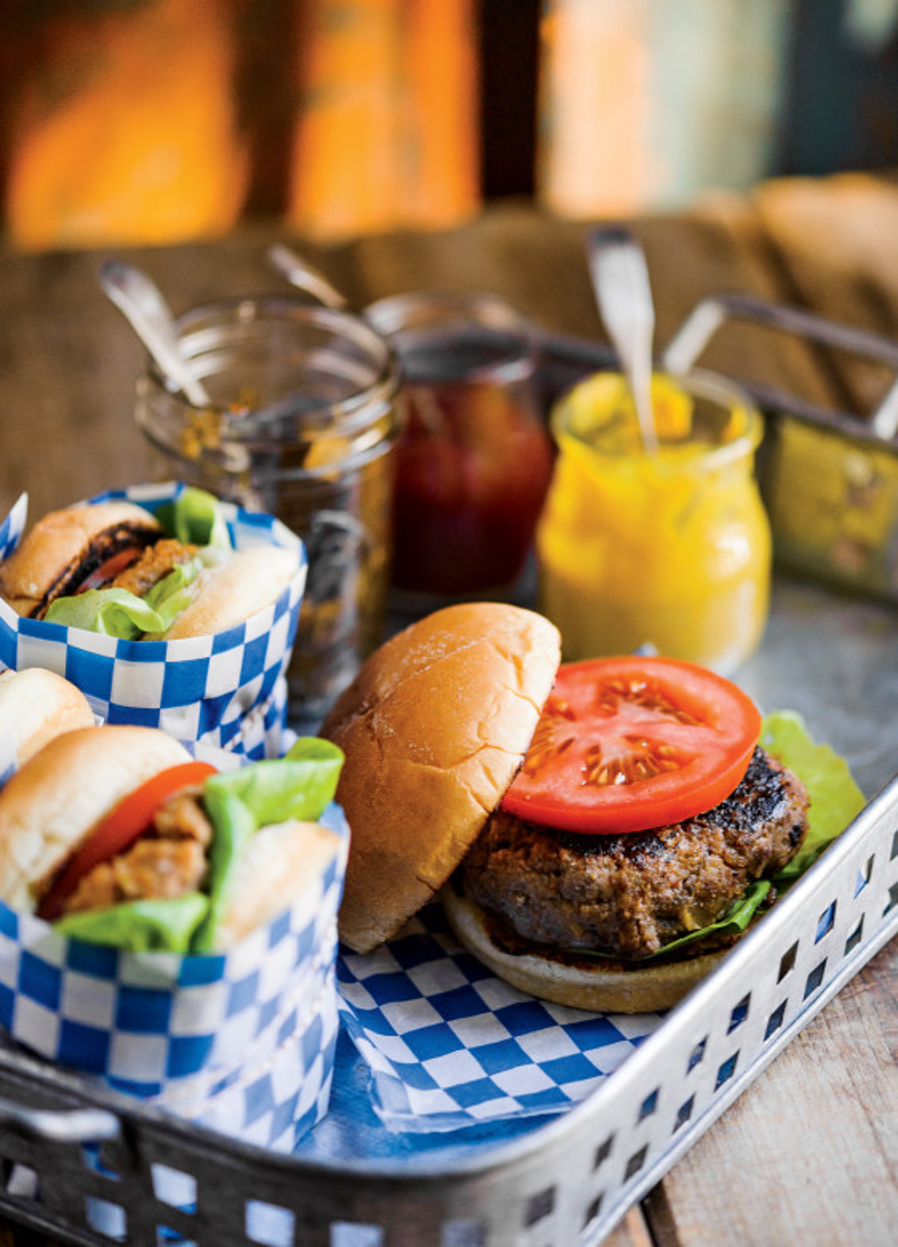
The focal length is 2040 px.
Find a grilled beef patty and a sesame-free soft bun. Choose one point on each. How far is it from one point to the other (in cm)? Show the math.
Grilled beef patty: pixel (636, 870), depth ≈ 53.1 cm
Sesame-free soft bun: pixel (433, 753), depth ≈ 54.0 cm
Offset across the image ≈ 6.1 cm
Depth offset = 54.0 - 53.1 = 0.9 cm
Distance = √(offset across the image² + depth offset²) = √(6.1² + 0.9²) = 6.2 cm
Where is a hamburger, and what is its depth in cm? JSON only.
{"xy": [561, 809], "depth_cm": 53.0}
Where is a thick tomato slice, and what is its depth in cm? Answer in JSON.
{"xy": [633, 745], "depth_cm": 55.0}
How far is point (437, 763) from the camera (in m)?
0.539
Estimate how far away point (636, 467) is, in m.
0.643
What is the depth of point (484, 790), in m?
0.532
